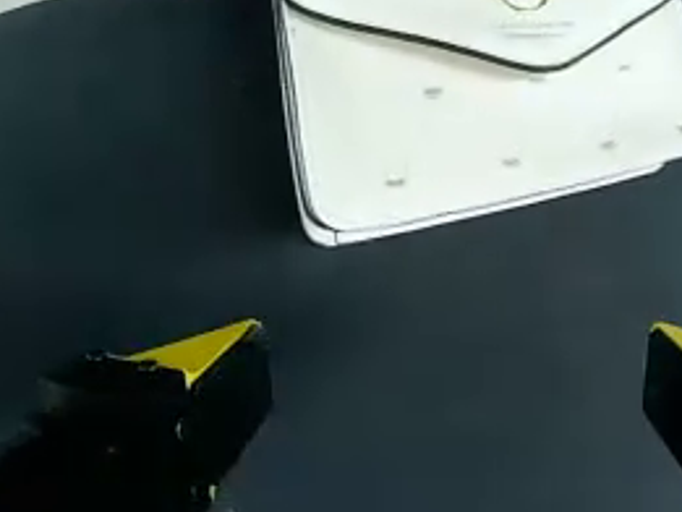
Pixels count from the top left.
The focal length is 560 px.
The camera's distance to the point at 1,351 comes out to 23.6 cm.
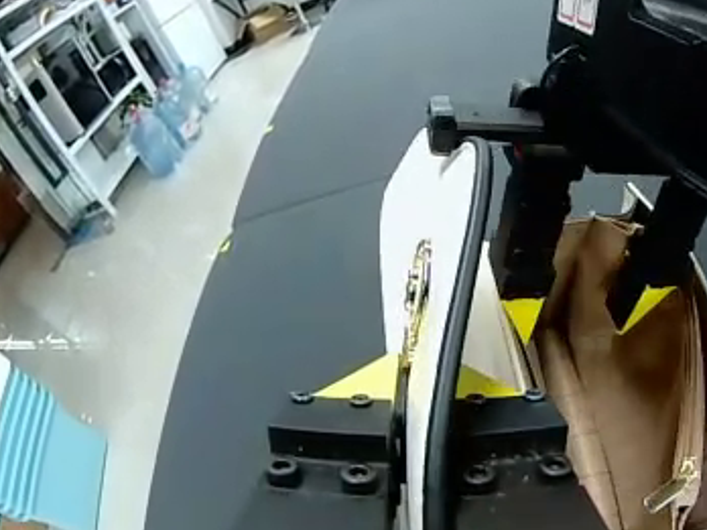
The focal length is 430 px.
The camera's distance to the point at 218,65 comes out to 456.4 cm.
